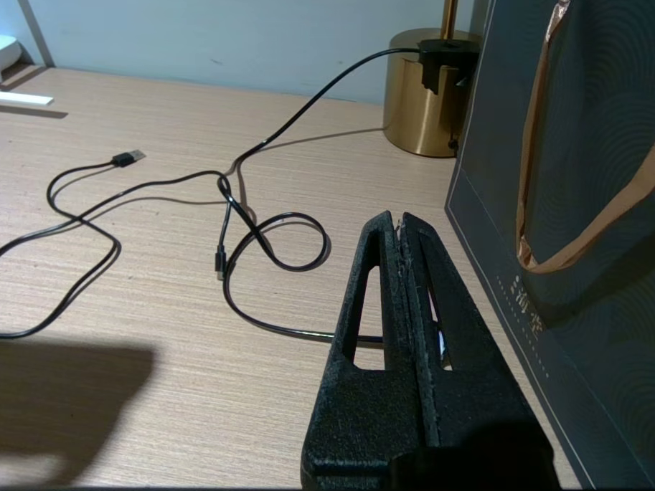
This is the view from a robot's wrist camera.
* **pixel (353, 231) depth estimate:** 16.7 inches.
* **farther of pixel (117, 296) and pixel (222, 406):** Pixel (117, 296).
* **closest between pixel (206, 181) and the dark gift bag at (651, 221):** The dark gift bag at (651, 221).
